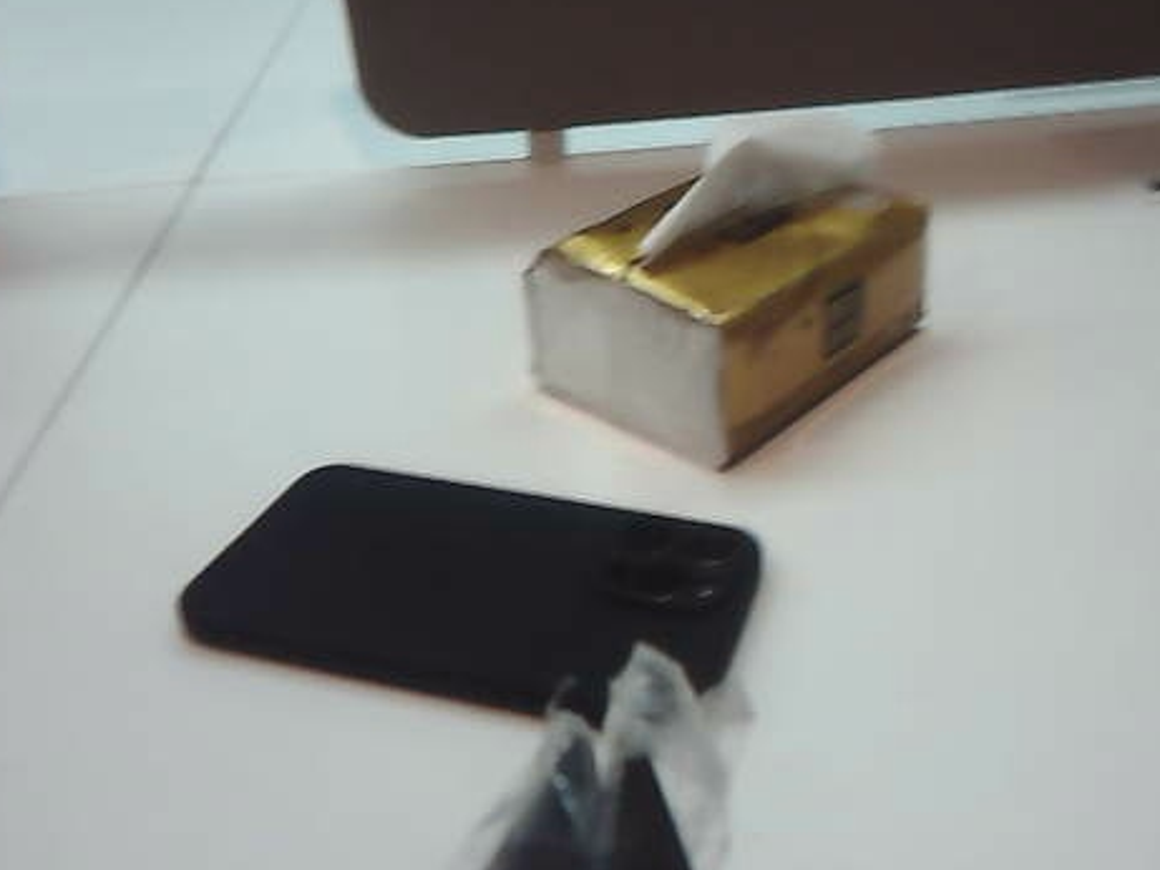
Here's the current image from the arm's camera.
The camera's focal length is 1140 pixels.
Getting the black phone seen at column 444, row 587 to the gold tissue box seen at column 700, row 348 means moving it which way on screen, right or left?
right

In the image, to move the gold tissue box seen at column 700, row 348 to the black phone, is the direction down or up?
down

